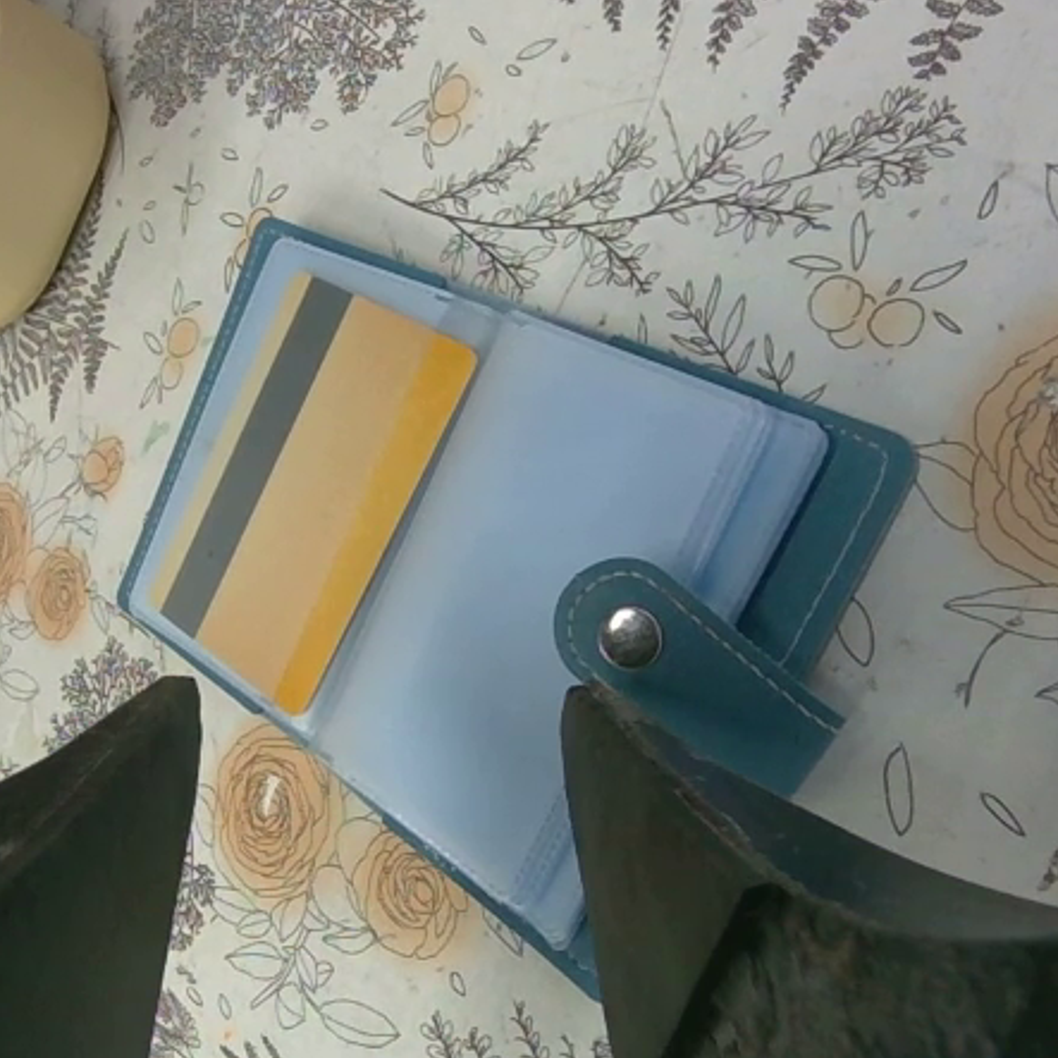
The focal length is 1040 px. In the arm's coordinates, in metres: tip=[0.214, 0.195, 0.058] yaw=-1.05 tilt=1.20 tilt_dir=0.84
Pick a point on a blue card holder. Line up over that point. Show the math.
Blue card holder: pixel (722, 693)
Spot straight below the gripper: (531, 718)
Gap right in the picture ≈ 0.039 m
Gap up in the picture ≈ 0.001 m
Picture right, in the arm's axes = (cos(yaw), sin(yaw)) = (cos(-1.05), sin(-1.05)) = (0.498, -0.867)
Picture up, in the arm's axes = (-sin(yaw), cos(yaw)) = (0.867, 0.498)
Move = gap right · picture right + gap up · picture up = 0.039 · (0.498, -0.867) + 0.001 · (0.867, 0.498) = (0.020, -0.033) m
Target = tip + move = (0.214, 0.195) + (0.020, -0.033) = (0.234, 0.162) m
Length of the move = √(0.020² + (-0.033)²) = 0.039 m
Lined up before the move (within 0.02 m)? 0.039 ≥ 0.02, so no
